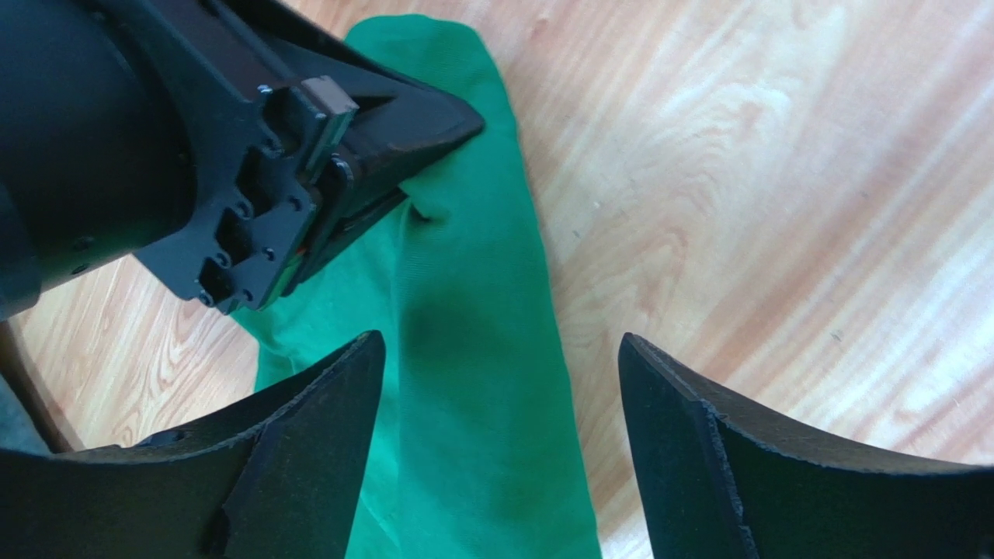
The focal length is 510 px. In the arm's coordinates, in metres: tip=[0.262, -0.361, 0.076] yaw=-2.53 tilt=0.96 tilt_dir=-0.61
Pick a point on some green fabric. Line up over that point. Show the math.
Green fabric: pixel (474, 486)
Where the gripper would land: (537, 339)
Error right in the picture ≈ -0.020 m
Error up in the picture ≈ -0.052 m
Picture right, in the arm's axes = (cos(yaw), sin(yaw)) = (cos(-2.53), sin(-2.53)) = (-0.819, -0.574)
Picture up, in the arm's axes = (-sin(yaw), cos(yaw)) = (0.574, -0.819)
Move = error right · picture right + error up · picture up = -0.020 · (-0.819, -0.574) + (-0.052) · (0.574, -0.819) = (-0.013, 0.054) m
Target = tip + move = (0.262, -0.361) + (-0.013, 0.054) = (0.249, -0.307) m
Distance to move = √((-0.013)² + 0.054²) = 0.056 m
Lined up to begin with (within 0.02 m)? 0.056 ≥ 0.02, so no
